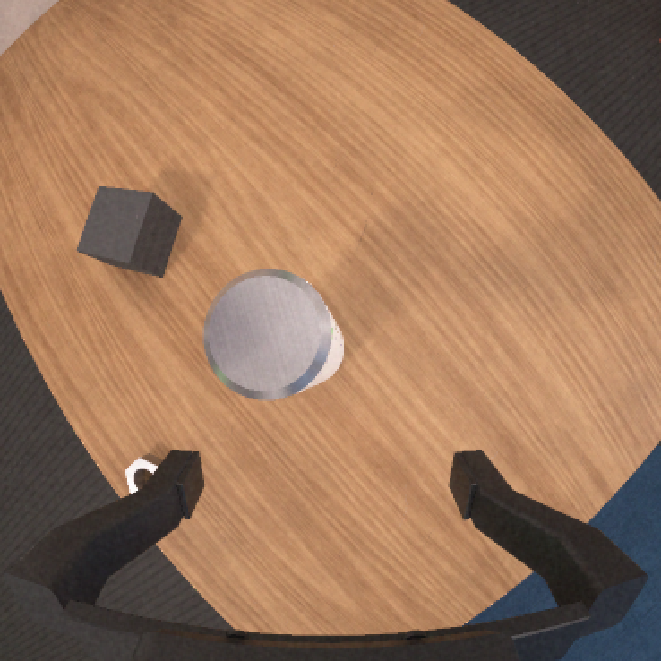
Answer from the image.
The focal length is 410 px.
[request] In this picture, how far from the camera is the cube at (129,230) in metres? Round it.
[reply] 0.25 m
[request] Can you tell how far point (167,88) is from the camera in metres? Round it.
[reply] 0.32 m
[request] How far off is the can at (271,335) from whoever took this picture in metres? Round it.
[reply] 0.16 m
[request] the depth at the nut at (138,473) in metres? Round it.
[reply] 0.28 m
